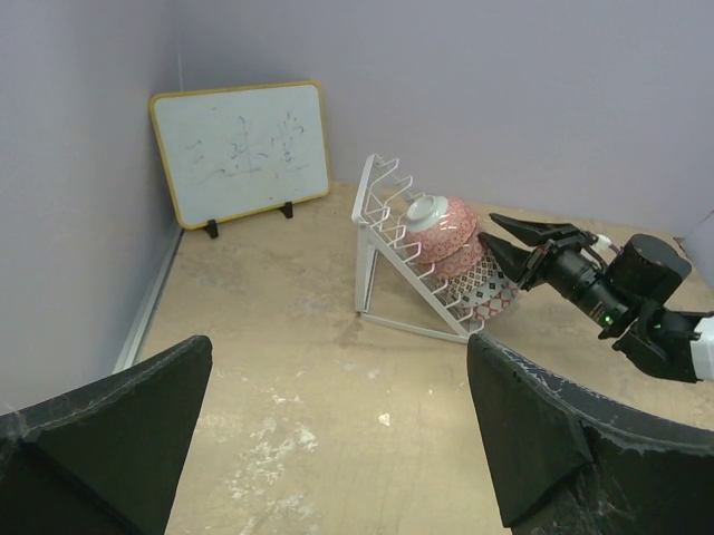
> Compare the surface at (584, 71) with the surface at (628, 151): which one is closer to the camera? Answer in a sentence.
Of the two, the surface at (584, 71) and the surface at (628, 151), the one nearest the camera is the surface at (584, 71).
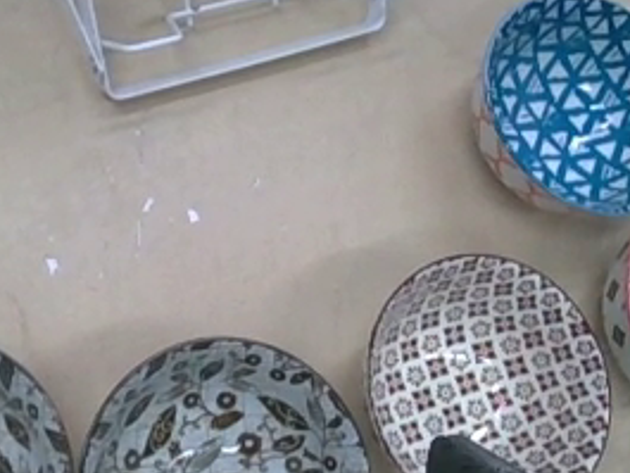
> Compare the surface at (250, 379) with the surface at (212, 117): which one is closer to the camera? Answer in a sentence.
Of the two, the surface at (250, 379) and the surface at (212, 117), the one nearest the camera is the surface at (250, 379).
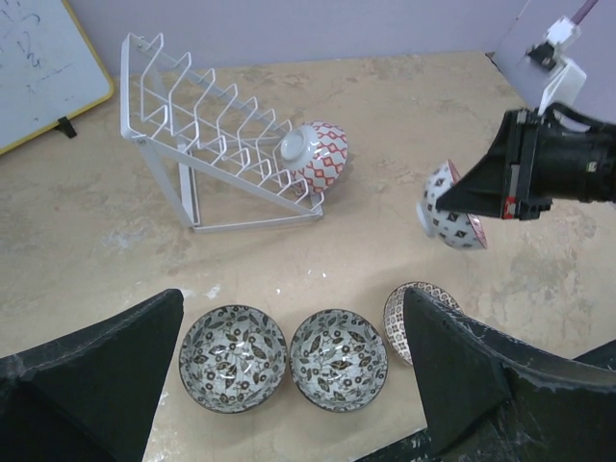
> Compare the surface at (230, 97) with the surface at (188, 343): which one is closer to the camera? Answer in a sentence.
Of the two, the surface at (230, 97) and the surface at (188, 343), the one nearest the camera is the surface at (188, 343).
